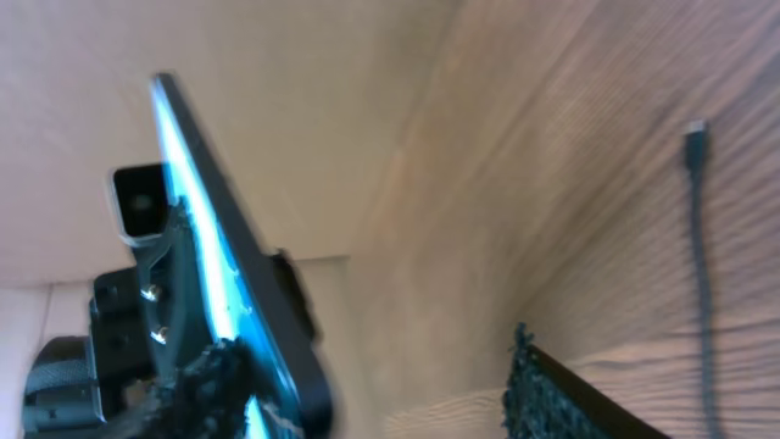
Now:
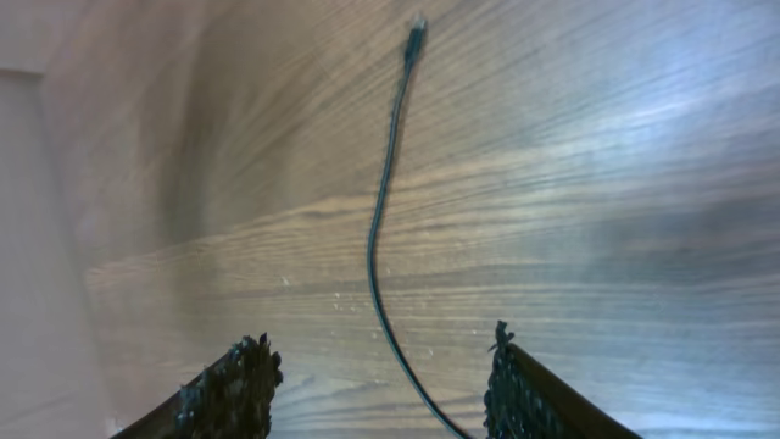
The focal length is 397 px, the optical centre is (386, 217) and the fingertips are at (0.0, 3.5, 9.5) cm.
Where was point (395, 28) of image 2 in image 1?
[660, 140]
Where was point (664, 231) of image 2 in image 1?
out of view
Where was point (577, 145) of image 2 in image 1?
out of view
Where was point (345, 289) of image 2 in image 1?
out of view
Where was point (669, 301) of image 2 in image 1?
out of view
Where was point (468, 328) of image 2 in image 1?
out of view
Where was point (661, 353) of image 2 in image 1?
out of view
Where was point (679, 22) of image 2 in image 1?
out of view
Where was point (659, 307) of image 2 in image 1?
out of view
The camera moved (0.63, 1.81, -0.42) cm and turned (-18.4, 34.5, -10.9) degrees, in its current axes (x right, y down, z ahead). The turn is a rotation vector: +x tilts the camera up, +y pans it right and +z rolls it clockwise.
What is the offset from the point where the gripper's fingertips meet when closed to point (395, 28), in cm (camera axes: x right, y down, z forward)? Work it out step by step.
Same point in image 1: (660, 140)
Lens distortion: small
With the camera's turn undone = (660, 140) rotated by (18.4, -34.5, 10.9) degrees = (416, 51)
Parallax in y = 51 - 28 = 23 px
Pixels from centre = 51 - 217 = -166 px
Depth = (focal length * move down - pixels from centre * move ahead) / parallax = (397 * 1.81 - (-166) * (-0.42)) / 23 = (718.57 - 69.72) / 23 = 648.85 / 23 = 28.2 cm
Right of the camera = (x - centre x) * depth / focal length = (395 - 386) * 28.2 / 397 = 0.6 cm
Down from the camera = (y - centre y) * depth / focal length = (28 - 217) * 28.2 / 397 = -13.4 cm
Offset = (right, down, depth) - fingertips = (0.6, -13.4, 28.2) - (0.0, 3.5, 9.5) = (0.6, -16.9, 18.7) cm
Between the fingers? no
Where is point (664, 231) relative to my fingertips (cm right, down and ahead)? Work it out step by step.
Same point in image 1: out of view, so can't triangulate
Depth by eye: about 20.4 cm
Right of the camera: about 14.5 cm
Down from the camera: about 0.7 cm
Offset = (right, down, depth) - fingertips = (14.5, 0.7, 20.4) - (0.0, 3.5, 9.5) = (14.5, -2.8, 10.9) cm
Between the fingers? no
